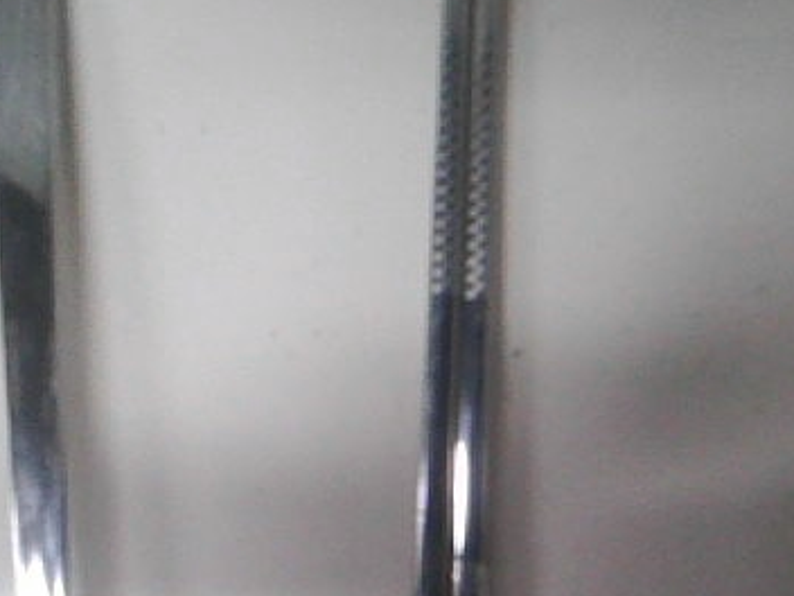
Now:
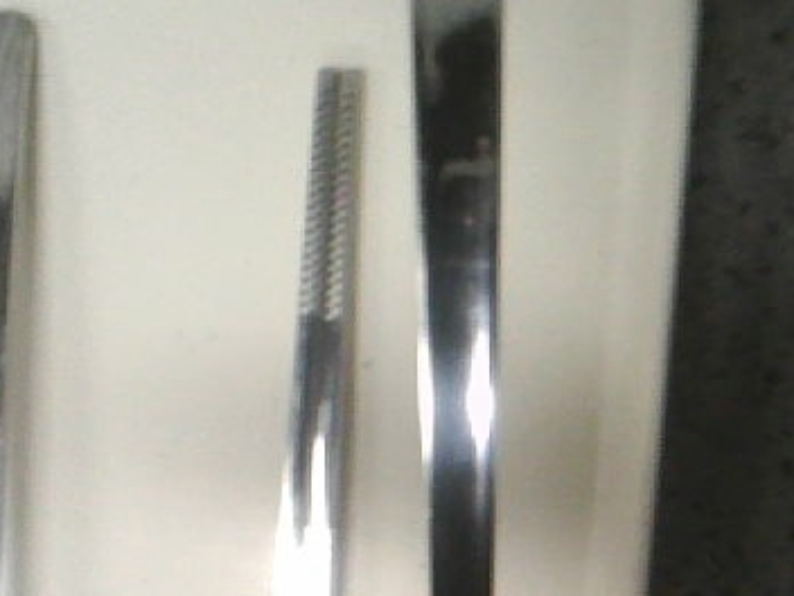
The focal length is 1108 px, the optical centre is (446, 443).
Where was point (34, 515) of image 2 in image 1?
[106, 572]
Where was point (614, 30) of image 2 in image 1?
out of view
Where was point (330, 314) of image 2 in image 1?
[471, 291]
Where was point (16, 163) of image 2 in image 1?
[50, 128]
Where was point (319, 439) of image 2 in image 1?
[460, 452]
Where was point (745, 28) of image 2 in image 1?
out of view
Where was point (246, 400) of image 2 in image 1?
[363, 410]
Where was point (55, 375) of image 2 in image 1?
[119, 396]
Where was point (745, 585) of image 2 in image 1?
out of view
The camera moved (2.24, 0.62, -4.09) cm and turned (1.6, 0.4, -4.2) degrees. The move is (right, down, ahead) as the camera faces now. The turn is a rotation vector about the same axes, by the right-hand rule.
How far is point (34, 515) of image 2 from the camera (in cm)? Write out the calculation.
Match in image 1: (106, 572)
Lens distortion: small
Without the rotation = (106, 572) rotated by (-1.6, -0.4, 4.2) degrees = (87, 578)
Disparity in y = 578 − 515 = 63 px
Pixels from centre = 578 − 443 = 135 px
Depth = (focal length × move down − pixels from centre × move ahead) / disparity = (1108 × 0.62 − 135 × (-4.09)) / 63 = (686.96 − (-552.15)) / 63 = 1239.11 / 63 = 19.7 cm
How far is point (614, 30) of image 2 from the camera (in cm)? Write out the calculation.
Match in image 1: out of view, so can't triangulate
Estimated depth ≈ 17.9 cm
